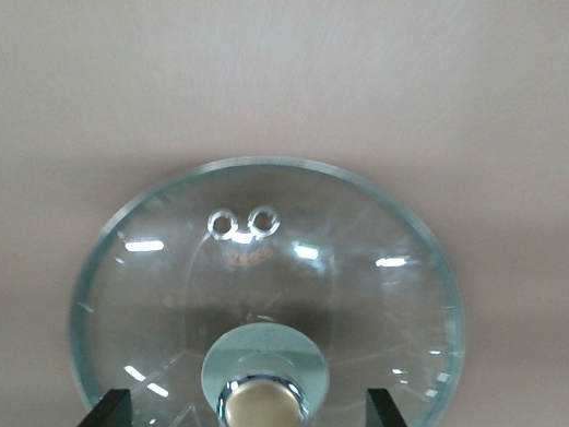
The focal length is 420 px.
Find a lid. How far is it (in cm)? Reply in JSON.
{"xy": [262, 289], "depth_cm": 25.6}
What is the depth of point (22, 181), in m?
0.24
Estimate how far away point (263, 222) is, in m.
0.24
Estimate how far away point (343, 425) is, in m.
0.29
